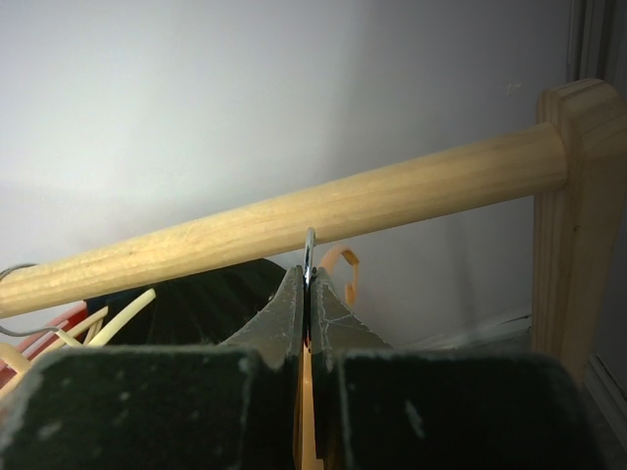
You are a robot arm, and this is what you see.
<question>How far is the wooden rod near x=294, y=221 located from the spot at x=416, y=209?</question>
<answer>57 mm.</answer>
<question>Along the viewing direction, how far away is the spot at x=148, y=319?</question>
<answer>342 mm.</answer>
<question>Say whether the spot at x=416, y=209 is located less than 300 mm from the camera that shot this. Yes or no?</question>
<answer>Yes.</answer>
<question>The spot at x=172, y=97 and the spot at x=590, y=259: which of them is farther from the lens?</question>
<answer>The spot at x=172, y=97.</answer>
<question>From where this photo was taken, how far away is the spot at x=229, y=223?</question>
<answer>197 mm.</answer>
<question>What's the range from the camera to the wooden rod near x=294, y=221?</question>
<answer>184 mm.</answer>
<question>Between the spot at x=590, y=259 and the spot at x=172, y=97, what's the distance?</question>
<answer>389 mm.</answer>
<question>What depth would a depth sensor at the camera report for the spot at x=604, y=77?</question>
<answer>378 mm.</answer>
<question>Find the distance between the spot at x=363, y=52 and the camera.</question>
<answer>388 mm.</answer>
